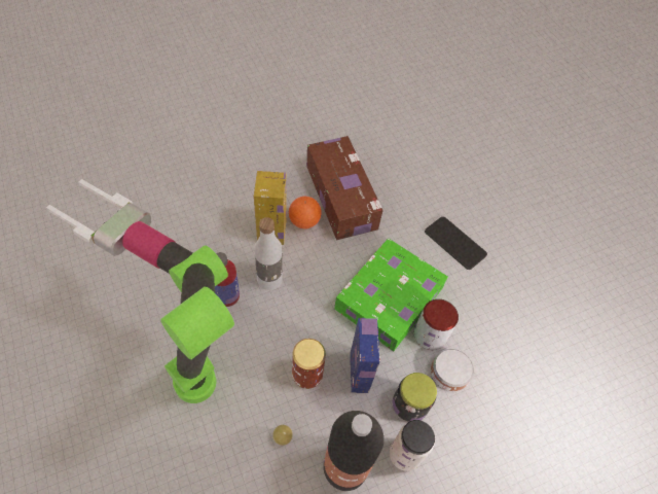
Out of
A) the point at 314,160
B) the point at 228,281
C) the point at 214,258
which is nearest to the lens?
the point at 214,258

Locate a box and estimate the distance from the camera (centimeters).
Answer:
(343,187), 142.6 centimeters

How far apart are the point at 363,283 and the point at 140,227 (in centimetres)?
53.0

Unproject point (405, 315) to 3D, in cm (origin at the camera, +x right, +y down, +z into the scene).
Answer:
(16.6, 14.8, 128.0)

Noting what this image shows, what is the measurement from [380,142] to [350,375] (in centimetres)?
67.9

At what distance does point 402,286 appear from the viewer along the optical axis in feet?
4.324

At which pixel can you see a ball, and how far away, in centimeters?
(283, 434), 114.6 centimeters

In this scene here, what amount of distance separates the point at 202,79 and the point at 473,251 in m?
0.934

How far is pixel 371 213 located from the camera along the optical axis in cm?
139.4

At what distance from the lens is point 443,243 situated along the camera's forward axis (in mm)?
1449

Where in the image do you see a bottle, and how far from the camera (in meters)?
(268, 256), 1.239 meters

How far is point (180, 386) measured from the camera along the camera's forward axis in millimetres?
1125

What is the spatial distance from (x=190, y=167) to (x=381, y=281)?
61.1cm

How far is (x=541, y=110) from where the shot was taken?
172.5 cm

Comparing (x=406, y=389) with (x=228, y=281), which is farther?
(x=228, y=281)

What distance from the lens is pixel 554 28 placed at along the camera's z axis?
6.330ft

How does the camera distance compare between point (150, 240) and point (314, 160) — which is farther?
point (314, 160)

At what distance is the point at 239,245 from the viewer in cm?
142.1

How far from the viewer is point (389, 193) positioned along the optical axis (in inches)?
60.31

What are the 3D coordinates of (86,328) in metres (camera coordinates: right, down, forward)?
(-0.544, 0.184, 1.279)

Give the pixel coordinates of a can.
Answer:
(451, 369)
